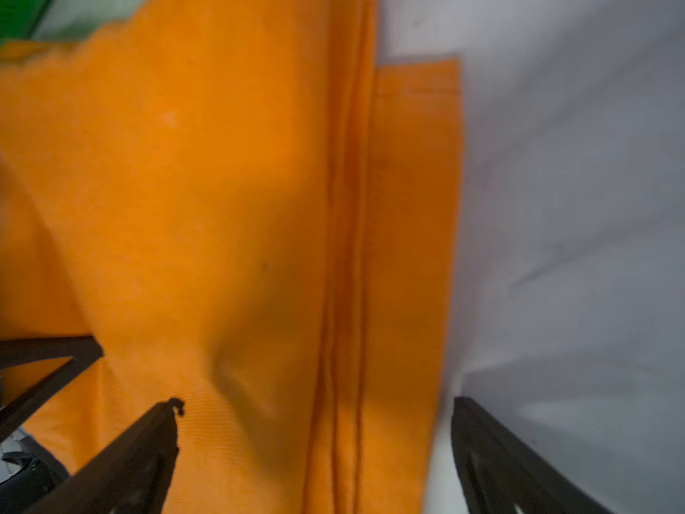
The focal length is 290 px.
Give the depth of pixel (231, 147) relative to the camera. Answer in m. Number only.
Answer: 0.085
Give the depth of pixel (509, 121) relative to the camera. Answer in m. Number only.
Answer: 0.081
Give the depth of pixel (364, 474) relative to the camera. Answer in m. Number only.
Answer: 0.110
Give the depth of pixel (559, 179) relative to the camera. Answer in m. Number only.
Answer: 0.080
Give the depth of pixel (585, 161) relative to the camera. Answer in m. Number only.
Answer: 0.077
